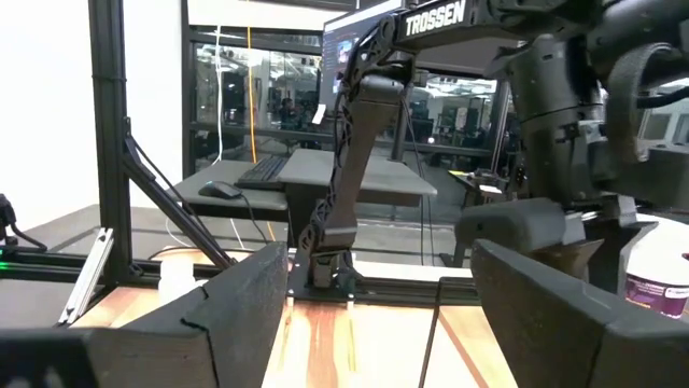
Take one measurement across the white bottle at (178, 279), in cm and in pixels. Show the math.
Real size ≈ 4.9 cm
Edge pixels: (158, 283), (192, 277)
Apparent size = √((192 - 158)² + (283 - 277)²) = 35 px
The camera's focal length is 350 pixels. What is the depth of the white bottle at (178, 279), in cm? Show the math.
Depth = focal length · real size / apparent size = 350 · 4.9 / 35 = 49.0 cm
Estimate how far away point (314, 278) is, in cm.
62.7
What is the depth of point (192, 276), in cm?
53.4
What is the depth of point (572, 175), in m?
0.261
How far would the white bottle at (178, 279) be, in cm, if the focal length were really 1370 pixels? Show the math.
Depth = focal length · real size / apparent size = 1370 · 4.9 / 35 = 191.8 cm
